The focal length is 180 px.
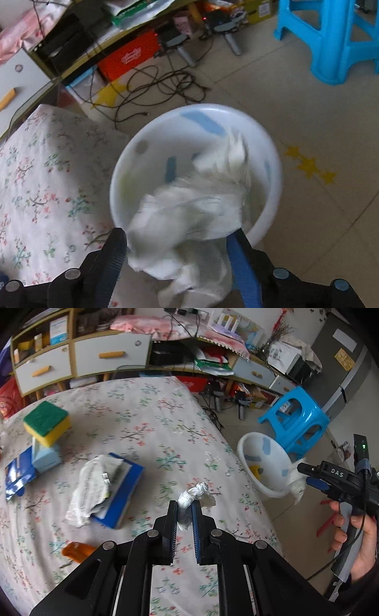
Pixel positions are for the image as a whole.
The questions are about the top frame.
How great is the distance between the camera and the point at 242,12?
0.66 m

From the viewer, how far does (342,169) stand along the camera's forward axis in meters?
0.41

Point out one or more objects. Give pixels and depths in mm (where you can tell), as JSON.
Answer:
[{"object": "white bin", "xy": [273, 157], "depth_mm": 180}, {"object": "crumpled paper", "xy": [191, 210]}]

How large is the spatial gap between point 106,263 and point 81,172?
20.8 cm

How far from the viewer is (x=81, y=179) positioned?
0.769 ft

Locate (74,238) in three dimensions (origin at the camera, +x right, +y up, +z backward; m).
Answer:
(-0.127, -0.092, -0.182)

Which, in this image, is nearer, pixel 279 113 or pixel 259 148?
pixel 259 148

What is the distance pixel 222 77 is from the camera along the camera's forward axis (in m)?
0.64

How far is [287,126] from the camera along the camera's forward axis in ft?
1.65

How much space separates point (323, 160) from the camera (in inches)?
17.19

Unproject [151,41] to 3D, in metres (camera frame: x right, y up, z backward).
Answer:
(-0.143, 0.459, -0.712)

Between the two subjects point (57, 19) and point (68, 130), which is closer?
point (68, 130)

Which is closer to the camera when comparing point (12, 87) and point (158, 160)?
point (158, 160)

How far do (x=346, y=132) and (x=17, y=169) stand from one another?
790 millimetres

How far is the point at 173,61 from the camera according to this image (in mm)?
725

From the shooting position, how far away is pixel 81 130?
0.33 m

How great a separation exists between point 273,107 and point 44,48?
0.76 meters

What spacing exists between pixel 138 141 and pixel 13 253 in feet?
0.89
